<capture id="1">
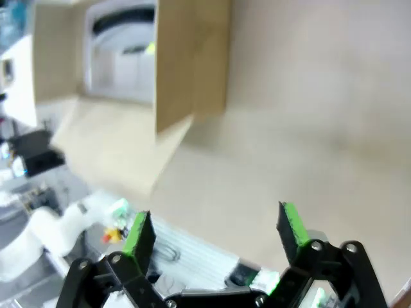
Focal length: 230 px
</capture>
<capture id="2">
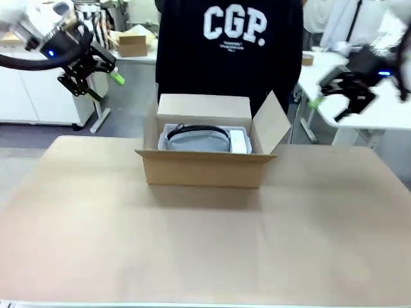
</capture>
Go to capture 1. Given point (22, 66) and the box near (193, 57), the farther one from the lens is point (22, 66).
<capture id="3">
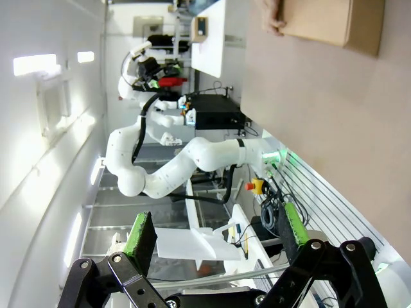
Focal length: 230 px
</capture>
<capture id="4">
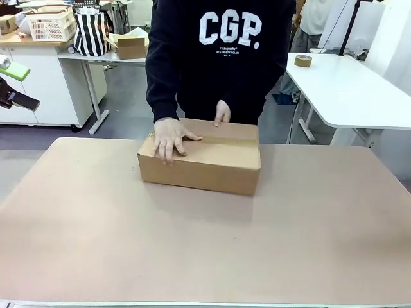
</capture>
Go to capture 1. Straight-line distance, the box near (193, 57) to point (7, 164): 117.3 in.
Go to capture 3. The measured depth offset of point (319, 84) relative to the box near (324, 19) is 7.9 in.
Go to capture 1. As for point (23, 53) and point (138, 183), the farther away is point (23, 53).
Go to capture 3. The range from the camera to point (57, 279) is 84.9 in.
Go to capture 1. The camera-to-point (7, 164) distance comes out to 82.8 in.
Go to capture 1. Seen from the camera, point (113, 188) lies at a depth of 27.7 in.
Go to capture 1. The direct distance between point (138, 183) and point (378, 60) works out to 15.3 in.
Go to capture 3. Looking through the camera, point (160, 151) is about 226.4 in away.
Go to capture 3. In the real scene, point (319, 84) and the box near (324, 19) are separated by 8.8 in, point to point.
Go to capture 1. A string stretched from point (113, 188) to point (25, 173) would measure 85.8 in.
